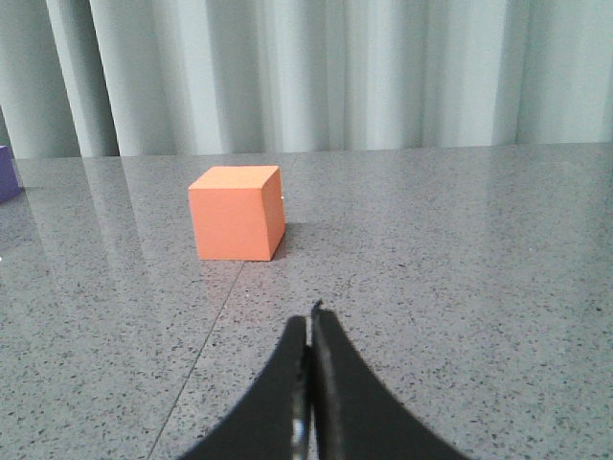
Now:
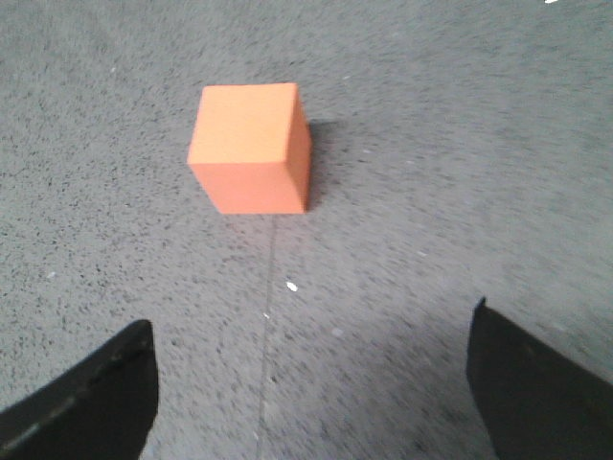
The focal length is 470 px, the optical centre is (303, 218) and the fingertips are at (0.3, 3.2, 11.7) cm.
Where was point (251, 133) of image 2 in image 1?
[240, 180]
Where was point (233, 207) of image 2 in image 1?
[212, 249]
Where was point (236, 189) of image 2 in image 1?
[219, 222]
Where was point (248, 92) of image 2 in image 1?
[242, 168]
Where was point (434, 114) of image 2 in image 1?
[383, 222]
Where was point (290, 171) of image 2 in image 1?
[265, 204]
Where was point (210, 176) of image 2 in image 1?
[202, 205]
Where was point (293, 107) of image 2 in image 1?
[275, 176]
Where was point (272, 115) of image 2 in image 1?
[258, 175]
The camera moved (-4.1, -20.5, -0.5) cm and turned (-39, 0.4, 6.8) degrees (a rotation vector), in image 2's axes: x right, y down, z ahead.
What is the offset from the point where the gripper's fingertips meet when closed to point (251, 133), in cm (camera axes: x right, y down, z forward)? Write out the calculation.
Match in image 1: (240, 180)
Lens distortion: small
With the camera's turn undone = (240, 180) rotated by (39, -0.4, -6.8) degrees = (183, -216)
Shift in y = -216 - 133 = -349 px
Pixels from centre = -216 - 218 = -434 px
Depth = (focal length * move down - pixels from centre * move ahead) / shift = (470 * (-20.5) - (-434) * (-0.5)) / (-349) = (-9635 - 217) / (-349) = -9852 / (-349) = 28.2 cm
Right of the camera = (x - centre x) * depth / focal length = (251 - 303) * 28.2 / 470 = -3.1 cm
Down from the camera = (y - centre y) * depth / focal length = (133 - 218) * 28.2 / 470 = -5.1 cm
Offset = (right, down, depth) - fingertips = (-3.1, -5.1, 28.2) - (0.3, 3.2, 11.7) = (-3.4, -8.3, 16.5) cm
Would the fingertips close on that exact spot? no
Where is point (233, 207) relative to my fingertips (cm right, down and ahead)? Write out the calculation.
Match in image 1: (212, 249)
Lens distortion: small
With the camera's turn undone = (212, 249) rotated by (39, -0.4, -6.8) degrees = (172, -98)
Shift in y = -98 - 207 = -305 px
Pixels from centre = -98 - 218 = -316 px
Depth = (focal length * move down - pixels from centre * move ahead) / shift = (470 * (-20.5) - (-316) * (-0.5)) / (-305) = (-9635 - 158) / (-305) = -9793 / (-305) = 32.1 cm
Right of the camera = (x - centre x) * depth / focal length = (233 - 303) * 32.1 / 470 = -4.8 cm
Down from the camera = (y - centre y) * depth / focal length = (207 - 218) * 32.1 / 470 = -0.8 cm
Offset = (right, down, depth) - fingertips = (-4.8, -0.8, 32.1) - (0.3, 3.2, 11.7) = (-5.1, -4.0, 20.4) cm
Would the fingertips close on that exact spot? no
